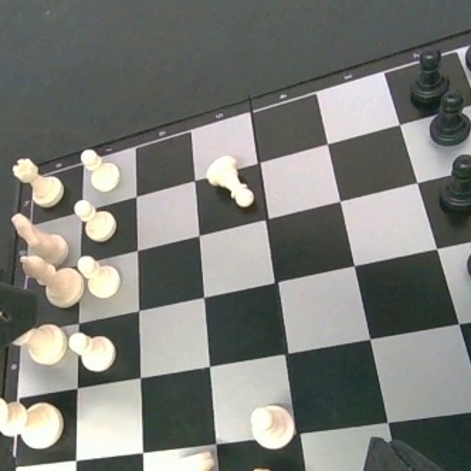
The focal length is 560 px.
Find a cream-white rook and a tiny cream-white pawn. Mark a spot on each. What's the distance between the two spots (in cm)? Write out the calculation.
Cream-white rook: at (46, 244), depth ≈ 27.2 cm
Tiny cream-white pawn: at (100, 222), depth ≈ 27.3 cm
Gap across the image ≈ 2.8 cm
Depth gap = 27.3 - 27.2 = 0.1 cm
Distance = √(gap across the image² + depth gap²) = √(2.8² + 0.1²) = 2.8 cm
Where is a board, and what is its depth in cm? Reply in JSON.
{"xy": [327, 301], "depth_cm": 22.3}
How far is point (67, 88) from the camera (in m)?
0.363
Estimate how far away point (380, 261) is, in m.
0.221
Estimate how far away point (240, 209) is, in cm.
25.6
